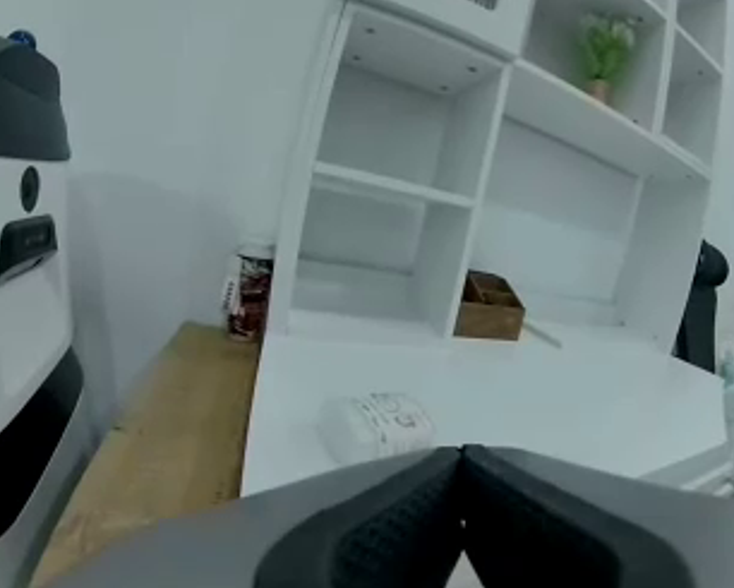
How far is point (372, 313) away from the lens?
2.283 ft

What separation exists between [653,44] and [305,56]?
769 mm

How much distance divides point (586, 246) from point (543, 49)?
542mm

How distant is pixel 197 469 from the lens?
1.143 feet

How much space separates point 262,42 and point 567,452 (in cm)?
83.0

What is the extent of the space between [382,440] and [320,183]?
57.3cm

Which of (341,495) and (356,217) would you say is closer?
(341,495)

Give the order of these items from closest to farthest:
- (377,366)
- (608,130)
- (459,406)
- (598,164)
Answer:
(459,406) → (377,366) → (608,130) → (598,164)

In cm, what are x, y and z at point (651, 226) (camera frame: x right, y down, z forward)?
(81.7, -19.9, 83.2)

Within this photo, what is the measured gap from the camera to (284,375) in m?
0.420

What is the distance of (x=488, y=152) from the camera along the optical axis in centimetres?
52.6

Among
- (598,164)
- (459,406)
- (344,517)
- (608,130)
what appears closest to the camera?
(344,517)

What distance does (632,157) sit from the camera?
28.27 inches

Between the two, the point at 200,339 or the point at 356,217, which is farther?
the point at 356,217

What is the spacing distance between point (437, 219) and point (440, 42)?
0.320 m

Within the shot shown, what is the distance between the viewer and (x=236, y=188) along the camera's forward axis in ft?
2.283

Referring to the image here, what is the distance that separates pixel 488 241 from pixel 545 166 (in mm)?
250

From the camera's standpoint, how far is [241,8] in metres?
0.602

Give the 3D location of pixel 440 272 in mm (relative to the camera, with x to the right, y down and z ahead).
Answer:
(130, -39, 642)

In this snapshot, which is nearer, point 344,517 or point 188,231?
point 344,517

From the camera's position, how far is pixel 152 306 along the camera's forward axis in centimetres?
72.6

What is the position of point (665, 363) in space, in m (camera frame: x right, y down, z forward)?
(0.680, 0.173, 0.648)

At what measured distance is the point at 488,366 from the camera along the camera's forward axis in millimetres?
535
